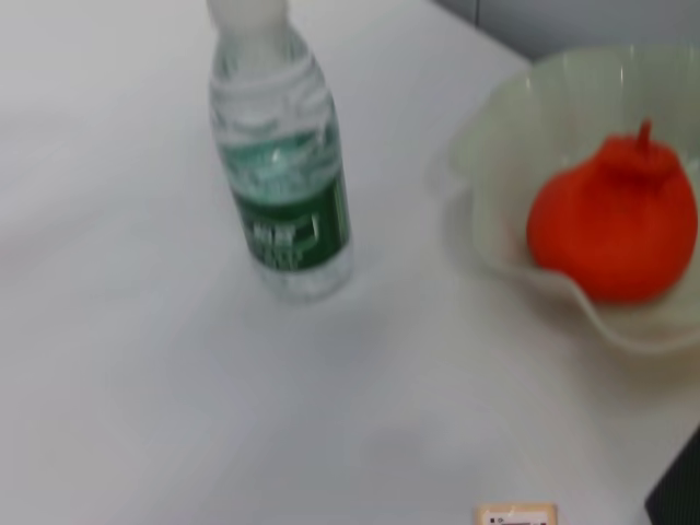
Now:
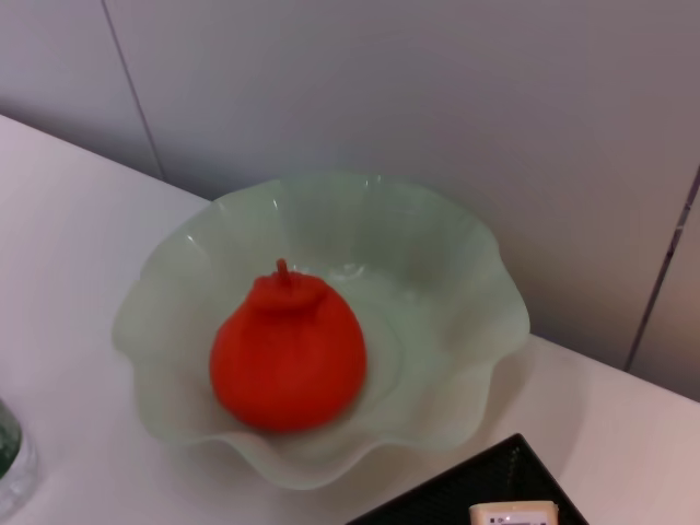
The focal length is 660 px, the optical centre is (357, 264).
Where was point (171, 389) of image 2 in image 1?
[493, 225]
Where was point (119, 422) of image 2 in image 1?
[423, 246]
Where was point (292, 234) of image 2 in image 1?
[628, 107]
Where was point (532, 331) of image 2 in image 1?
out of view
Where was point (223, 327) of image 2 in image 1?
[559, 179]
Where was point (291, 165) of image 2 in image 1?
[637, 36]
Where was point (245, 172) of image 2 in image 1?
[575, 36]
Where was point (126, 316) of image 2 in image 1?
[460, 147]
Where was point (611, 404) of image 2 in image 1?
out of view
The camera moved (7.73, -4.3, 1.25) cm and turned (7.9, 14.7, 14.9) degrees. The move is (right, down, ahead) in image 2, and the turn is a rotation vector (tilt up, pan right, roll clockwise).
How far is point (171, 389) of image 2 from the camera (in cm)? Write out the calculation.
In image 1: (493, 225)
Lens distortion: small
Without the rotation = (493, 225) rotated by (-7.9, -14.7, -14.9) degrees = (321, 304)
Shift in x = 321 − 171 = 150 px
Pixels from centre = 321 − 357 = -36 px
Depth = (focal length × move right − pixels from centre × move ahead) / shift = (660 × 7.73 − (-36) × 1.25) / 150 = (5101.8 − (-45)) / 150 = 5146.8 / 150 = 34.3 cm
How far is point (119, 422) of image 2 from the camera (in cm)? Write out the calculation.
In image 1: (423, 246)
Lens distortion: small
Without the rotation = (423, 246) rotated by (-7.9, -14.7, -14.9) degrees = (259, 343)
Shift in x = 259 − 119 = 140 px
Pixels from centre = 259 − 357 = -98 px
Depth = (focal length × move right − pixels from centre × move ahead) / shift = (660 × 7.73 − (-98) × 1.25) / 140 = (5101.8 − (-122.5)) / 140 = 5224.3 / 140 = 37.3 cm
